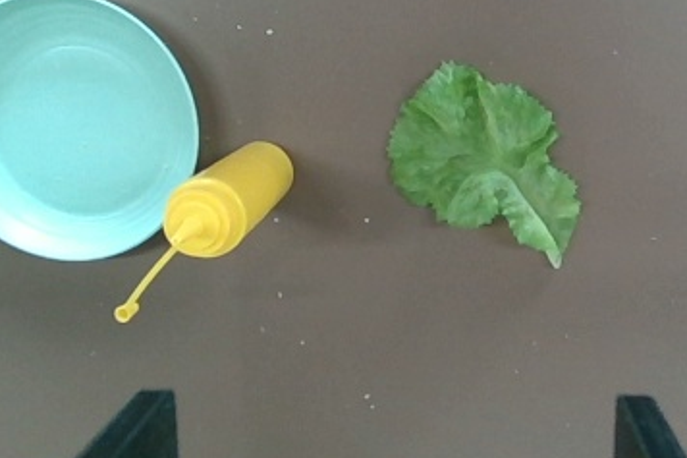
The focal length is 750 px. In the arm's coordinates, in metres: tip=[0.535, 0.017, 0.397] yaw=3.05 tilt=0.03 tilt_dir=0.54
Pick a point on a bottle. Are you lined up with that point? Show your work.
Bottle: pixel (219, 205)
Where the gripper would land: (447, 149)
Offset right in the picture ~ -0.125 m
Offset up in the picture ~ -0.009 m
Picture right, in the arm's axes = (cos(yaw), sin(yaw)) = (cos(3.05), sin(3.05)) = (-0.996, 0.091)
Picture up, in the arm's axes = (-sin(yaw), cos(yaw)) = (-0.091, -0.996)
Move = offset right * picture right + offset up * picture up = -0.125 * (-0.996, 0.091) + (-0.009) * (-0.091, -0.996) = (0.125, -0.002) m
Goal = tip + move = (0.535, 0.017) + (0.125, -0.002) = (0.660, 0.015) m
Length of the move = sqrt(0.125**2 + (-0.002)**2) = 0.125 m
Lined up (within 0.02 m)? 0.125 >= 0.02, so no
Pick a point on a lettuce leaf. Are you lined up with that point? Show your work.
Lettuce leaf: pixel (471, 138)
Where the gripper would land: (447, 149)
Offset right in the picture ~ 0.018 m
Offset up in the picture ~ 0.009 m
Picture right, in the arm's axes = (cos(yaw), sin(yaw)) = (cos(3.05), sin(3.05)) = (-0.996, 0.091)
Picture up, in the arm's axes = (-sin(yaw), cos(yaw)) = (-0.091, -0.996)
Move = offset right * picture right + offset up * picture up = 0.018 * (-0.996, 0.091) + 0.009 * (-0.091, -0.996) = (-0.019, -0.007) m
Goal = tip + move = (0.535, 0.017) + (-0.019, -0.007) = (0.516, 0.010) m
Length of the move = sqrt((-0.019)**2 + (-0.007)**2) = 0.02025 m
Lined up (within 0.02 m)? 0.02025 >= 0.02, so no
